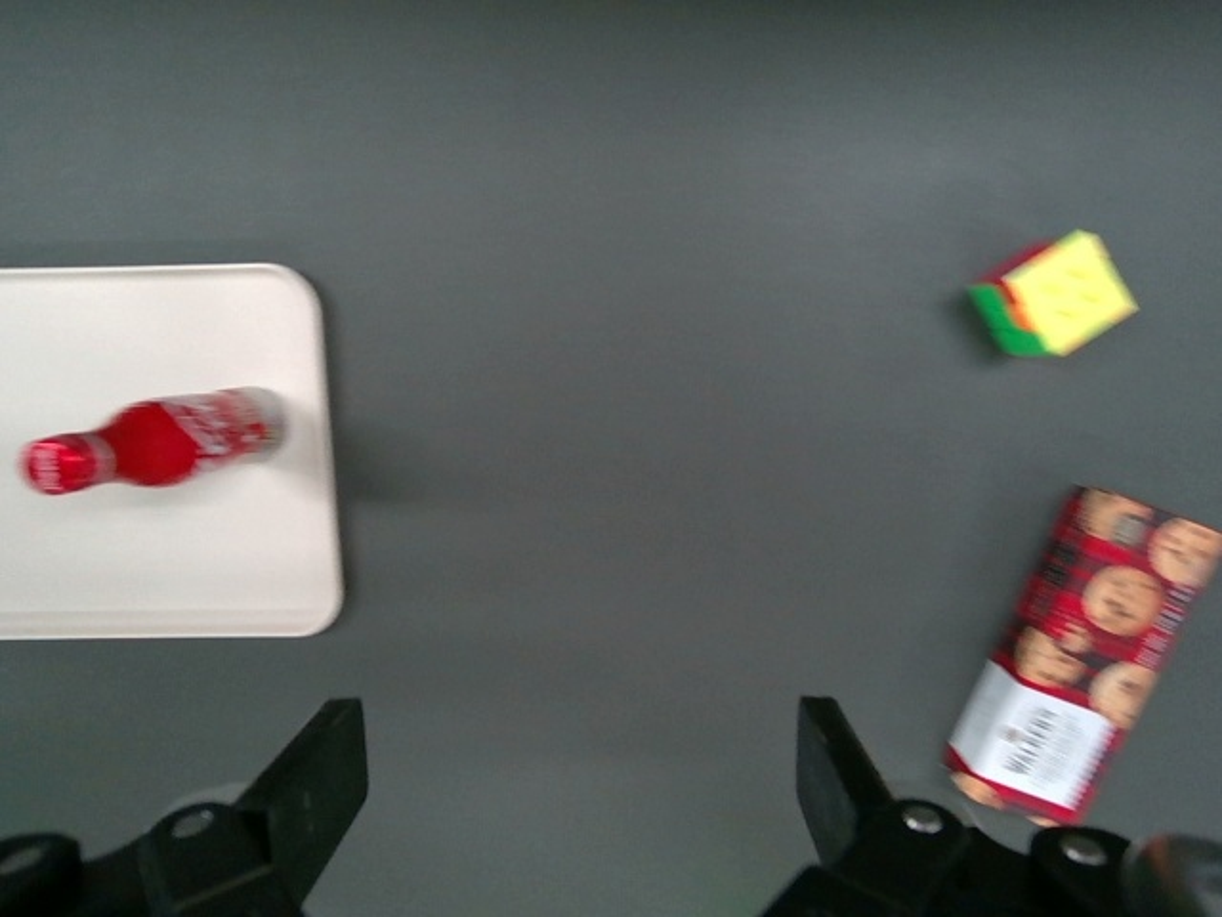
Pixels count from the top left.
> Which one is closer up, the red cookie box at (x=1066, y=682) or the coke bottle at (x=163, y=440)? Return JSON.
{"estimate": "coke bottle"}
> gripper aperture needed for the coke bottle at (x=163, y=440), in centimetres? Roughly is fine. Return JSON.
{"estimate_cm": 5}
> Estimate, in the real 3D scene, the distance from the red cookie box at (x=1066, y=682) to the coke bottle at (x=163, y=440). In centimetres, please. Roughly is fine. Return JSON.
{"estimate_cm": 60}
